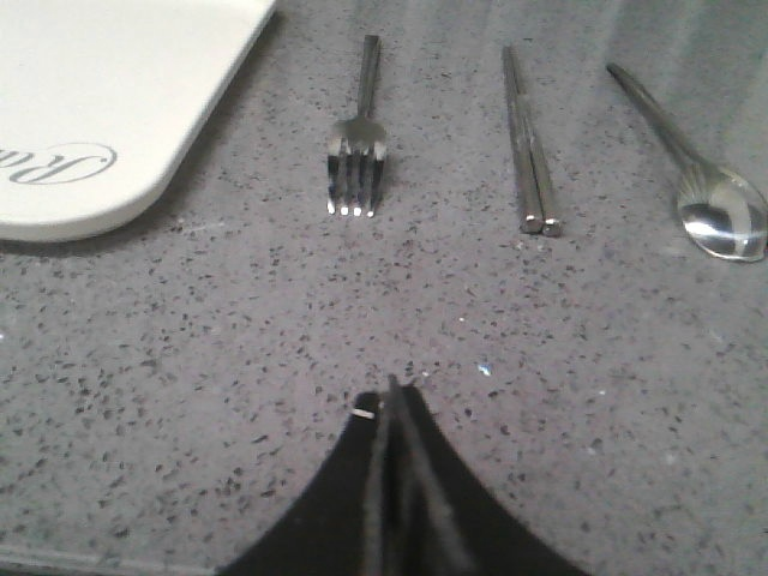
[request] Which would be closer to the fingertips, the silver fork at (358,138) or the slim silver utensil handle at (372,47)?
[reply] silver fork
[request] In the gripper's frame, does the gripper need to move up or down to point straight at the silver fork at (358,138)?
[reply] up
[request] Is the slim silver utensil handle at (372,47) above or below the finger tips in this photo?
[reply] above
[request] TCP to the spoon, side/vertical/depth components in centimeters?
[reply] 13.4 right, then 1.1 up, then 13.7 forward
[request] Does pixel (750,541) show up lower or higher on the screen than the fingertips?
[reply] lower
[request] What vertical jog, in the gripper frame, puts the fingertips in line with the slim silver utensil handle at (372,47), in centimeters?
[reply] 7.3 up
